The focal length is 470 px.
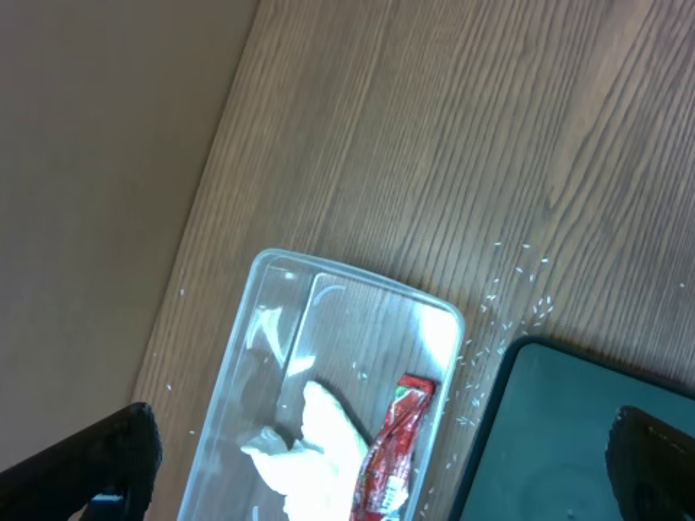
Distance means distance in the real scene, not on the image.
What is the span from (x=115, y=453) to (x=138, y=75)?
0.447 m

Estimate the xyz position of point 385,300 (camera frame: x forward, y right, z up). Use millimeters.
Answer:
(458, 38, -39)

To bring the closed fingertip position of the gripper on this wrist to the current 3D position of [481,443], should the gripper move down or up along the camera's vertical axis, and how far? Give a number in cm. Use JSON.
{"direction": "down", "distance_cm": 12.9}

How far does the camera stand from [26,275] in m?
0.412

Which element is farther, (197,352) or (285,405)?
(197,352)

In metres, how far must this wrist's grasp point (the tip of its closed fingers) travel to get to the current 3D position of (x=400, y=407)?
0.347

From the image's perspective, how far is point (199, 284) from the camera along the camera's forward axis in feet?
1.798

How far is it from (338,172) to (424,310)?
17.3 cm

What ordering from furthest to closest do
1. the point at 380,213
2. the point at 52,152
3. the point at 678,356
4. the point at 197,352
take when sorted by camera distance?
the point at 197,352 → the point at 380,213 → the point at 52,152 → the point at 678,356

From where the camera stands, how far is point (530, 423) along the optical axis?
15.66 inches

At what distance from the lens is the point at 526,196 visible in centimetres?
42.9

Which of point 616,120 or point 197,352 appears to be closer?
point 616,120

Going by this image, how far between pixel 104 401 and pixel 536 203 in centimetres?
50.3

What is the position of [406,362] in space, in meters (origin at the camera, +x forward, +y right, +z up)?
(0.444, 0.057, -0.097)

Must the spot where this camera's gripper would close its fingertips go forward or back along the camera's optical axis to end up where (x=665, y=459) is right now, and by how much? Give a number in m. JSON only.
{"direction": "back", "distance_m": 0.022}

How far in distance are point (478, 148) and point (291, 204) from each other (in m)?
0.205

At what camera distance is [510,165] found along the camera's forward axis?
1.434ft

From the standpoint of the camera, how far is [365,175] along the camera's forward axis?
48.8 centimetres

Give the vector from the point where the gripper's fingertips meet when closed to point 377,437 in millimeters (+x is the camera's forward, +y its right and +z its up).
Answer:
(326, 21, -125)

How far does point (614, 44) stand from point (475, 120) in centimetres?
14.2

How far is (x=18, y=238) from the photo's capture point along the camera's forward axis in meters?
0.396

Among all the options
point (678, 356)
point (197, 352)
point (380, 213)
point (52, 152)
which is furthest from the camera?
point (197, 352)

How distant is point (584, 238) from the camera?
406mm

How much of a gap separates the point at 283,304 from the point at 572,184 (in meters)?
0.295

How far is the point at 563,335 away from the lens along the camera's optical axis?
0.399 m

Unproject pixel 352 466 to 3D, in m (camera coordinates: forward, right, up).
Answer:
(0.428, 0.005, -0.188)

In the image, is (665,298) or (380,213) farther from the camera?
(380,213)
